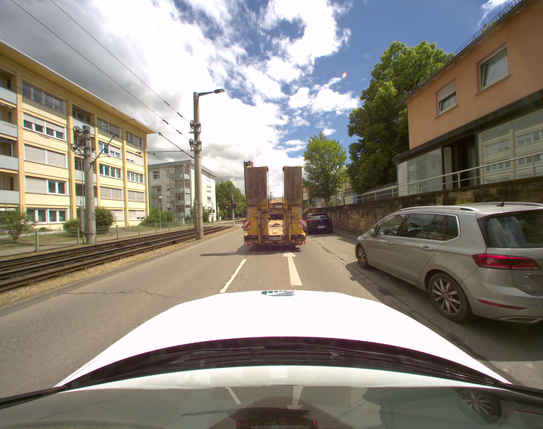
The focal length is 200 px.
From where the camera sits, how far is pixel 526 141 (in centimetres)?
654

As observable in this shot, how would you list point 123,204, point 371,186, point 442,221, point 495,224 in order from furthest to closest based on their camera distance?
1. point 123,204
2. point 371,186
3. point 442,221
4. point 495,224

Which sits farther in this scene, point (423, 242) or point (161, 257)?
point (161, 257)

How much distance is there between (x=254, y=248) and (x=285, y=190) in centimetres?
292

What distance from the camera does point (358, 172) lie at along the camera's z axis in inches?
714

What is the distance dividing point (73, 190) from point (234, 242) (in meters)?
20.1

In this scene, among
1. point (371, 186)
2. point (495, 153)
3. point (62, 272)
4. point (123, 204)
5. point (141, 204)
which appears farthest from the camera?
point (141, 204)

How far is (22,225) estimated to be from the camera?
13.0 meters

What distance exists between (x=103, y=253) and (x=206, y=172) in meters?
44.4

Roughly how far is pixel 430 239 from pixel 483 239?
27.5 inches

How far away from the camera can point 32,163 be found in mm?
17301

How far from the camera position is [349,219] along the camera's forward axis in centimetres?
1368

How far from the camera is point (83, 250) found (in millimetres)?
11515

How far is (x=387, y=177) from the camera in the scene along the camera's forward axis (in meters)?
16.0

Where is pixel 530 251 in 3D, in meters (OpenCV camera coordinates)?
(2.83, 0.42, 2.25)

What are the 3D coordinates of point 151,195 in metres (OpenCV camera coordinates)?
(-29.40, -4.27, 48.21)

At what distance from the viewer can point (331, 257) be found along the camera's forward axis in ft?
22.6

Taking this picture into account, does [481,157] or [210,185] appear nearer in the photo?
[481,157]

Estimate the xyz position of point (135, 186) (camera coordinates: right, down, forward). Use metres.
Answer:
(-19.50, -3.76, 28.41)

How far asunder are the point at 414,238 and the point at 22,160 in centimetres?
2672

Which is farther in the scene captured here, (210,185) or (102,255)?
(210,185)

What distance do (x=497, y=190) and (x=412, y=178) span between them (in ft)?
27.1

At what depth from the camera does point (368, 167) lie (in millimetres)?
15032
